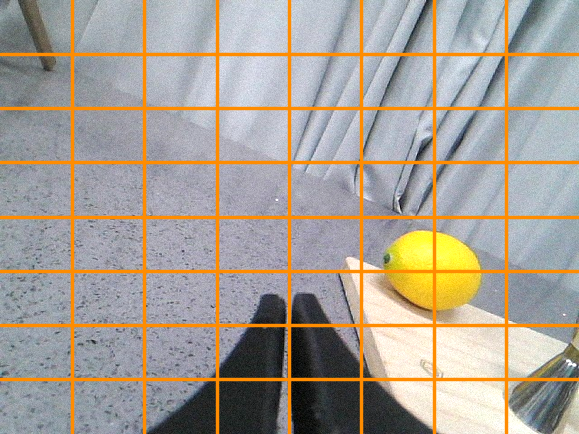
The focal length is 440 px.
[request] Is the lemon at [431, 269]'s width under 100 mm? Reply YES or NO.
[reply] YES
